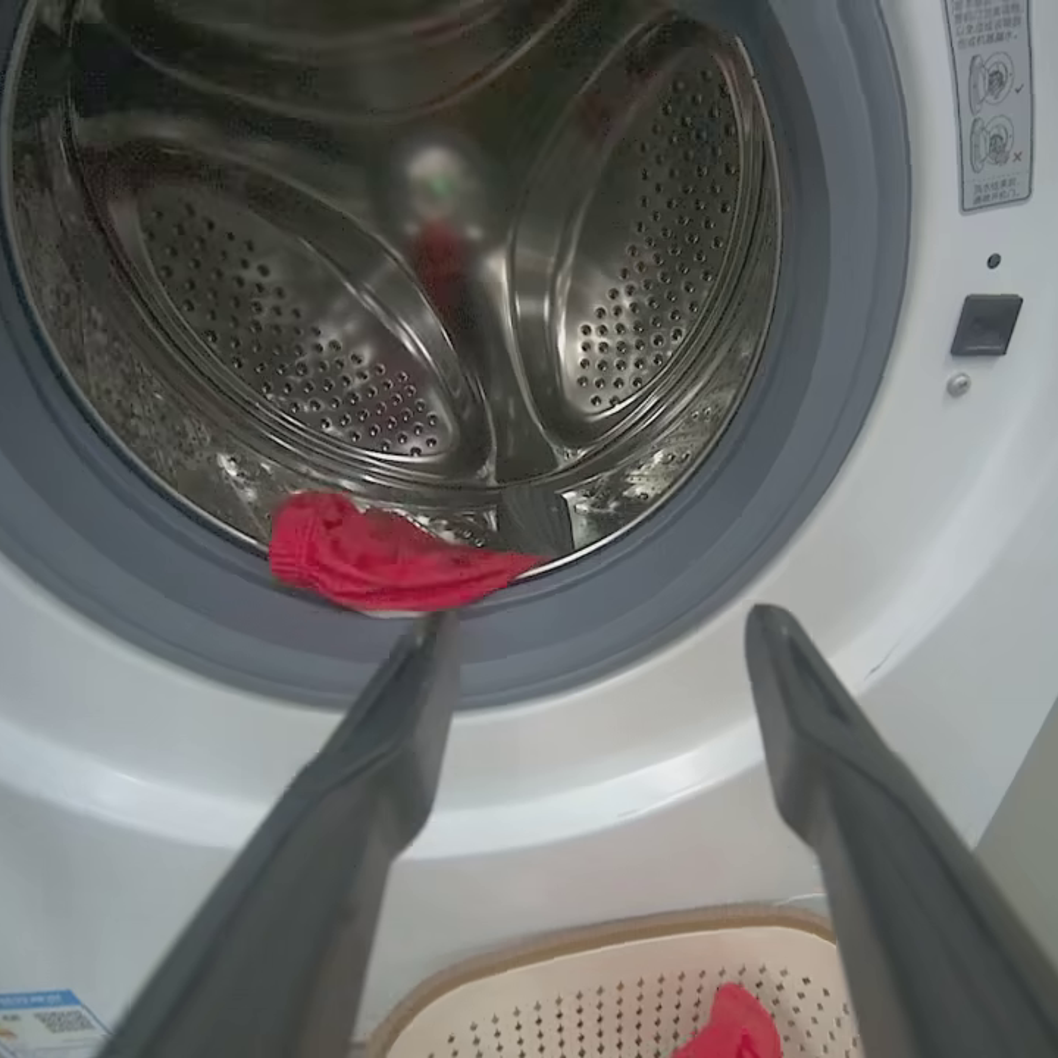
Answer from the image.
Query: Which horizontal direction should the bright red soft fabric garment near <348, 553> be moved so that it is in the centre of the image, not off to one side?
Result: Right
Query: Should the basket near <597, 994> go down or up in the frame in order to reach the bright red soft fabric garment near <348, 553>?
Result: Up
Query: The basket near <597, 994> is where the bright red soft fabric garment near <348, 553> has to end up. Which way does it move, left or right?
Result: Right
